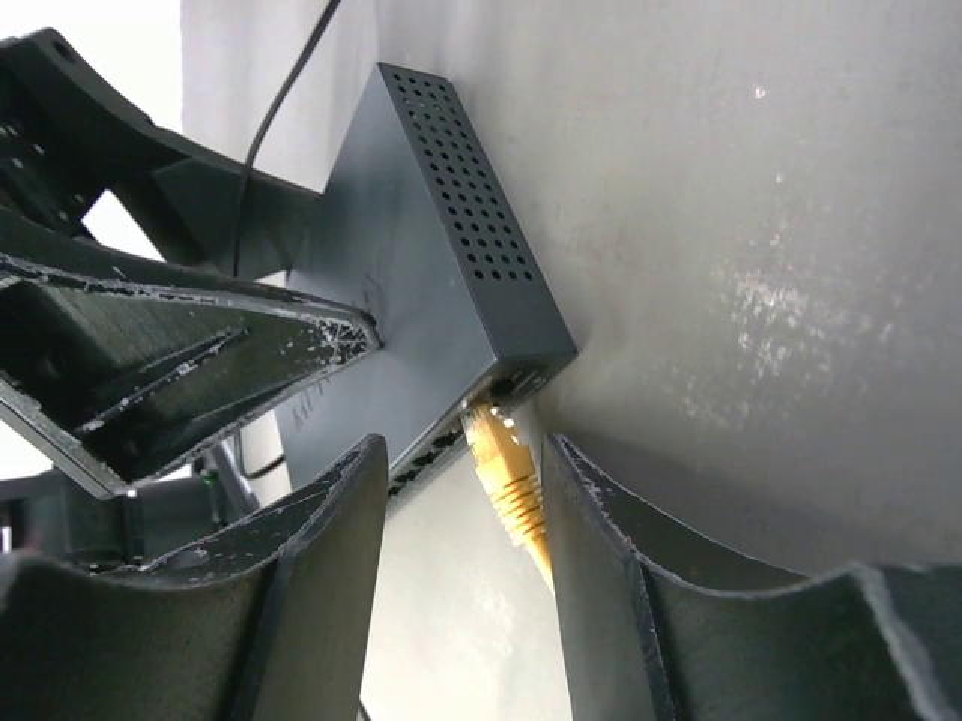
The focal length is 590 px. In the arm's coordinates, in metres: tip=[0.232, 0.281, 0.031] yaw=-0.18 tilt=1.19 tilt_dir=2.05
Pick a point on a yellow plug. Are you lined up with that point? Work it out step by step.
Yellow plug: at (505, 466)
Spot straight below the gripper: (478, 444)
Error right in the picture ≈ 0.008 m
Error up in the picture ≈ -0.005 m
Picture right, in the arm's axes = (cos(yaw), sin(yaw)) = (cos(-0.18), sin(-0.18)) = (0.984, -0.179)
Picture up, in the arm's axes = (-sin(yaw), cos(yaw)) = (0.179, 0.984)
Move = error right · picture right + error up · picture up = 0.008 · (0.984, -0.179) + (-0.005) · (0.179, 0.984) = (0.007, -0.006) m
Goal = tip + move = (0.232, 0.281) + (0.007, -0.006) = (0.239, 0.275) m
Distance to move = √(0.007² + (-0.006)²) = 0.009 m
Lined up (within 0.02 m)? 0.009 < 0.02, so yes
